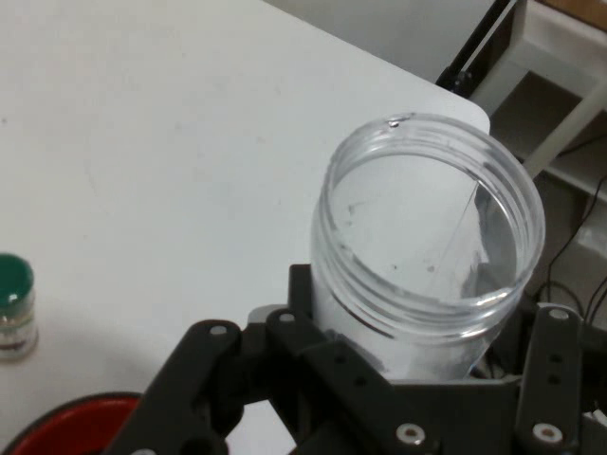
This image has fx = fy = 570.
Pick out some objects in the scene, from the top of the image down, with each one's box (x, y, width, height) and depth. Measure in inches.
small green-capped bottle: [0, 253, 37, 107], 15.3 in
red bowl: [3, 392, 137, 63], 14.9 in

